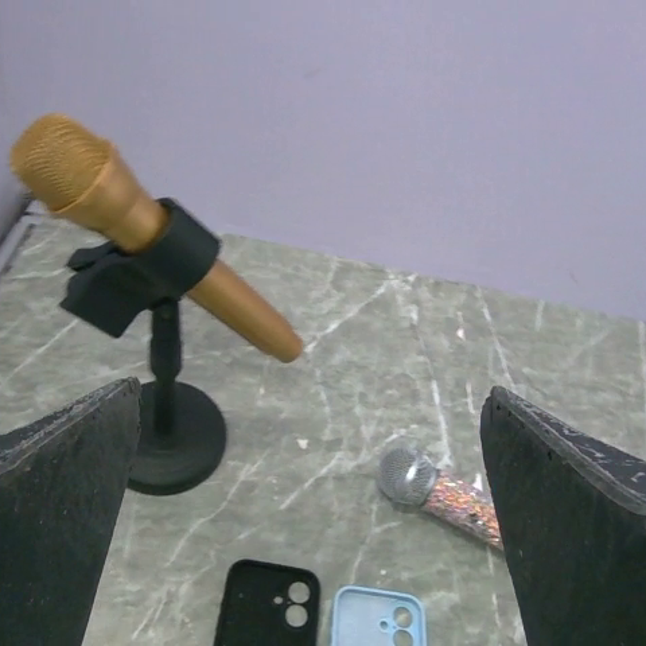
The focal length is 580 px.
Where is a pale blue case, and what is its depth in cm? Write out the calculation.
Position in the image: (369, 608)
Edges: (331, 615), (424, 615)
Size in the image = 424 - 331 = 93 px
Actual size ~ 7.7 cm
Depth = focal length * actual size / size in the image = 580 * 7.7 / 93 = 48.0 cm
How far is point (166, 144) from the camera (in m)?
0.64
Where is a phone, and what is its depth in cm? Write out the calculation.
Position in the image: (269, 604)
Edges: (221, 602), (318, 602)
Size in the image = 318 - 221 = 97 px
Actual size ~ 7.6 cm
Depth = focal length * actual size / size in the image = 580 * 7.6 / 97 = 45.4 cm
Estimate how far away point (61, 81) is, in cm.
59.2
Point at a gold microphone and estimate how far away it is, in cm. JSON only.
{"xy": [67, 164], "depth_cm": 28.3}
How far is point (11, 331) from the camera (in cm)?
55.7
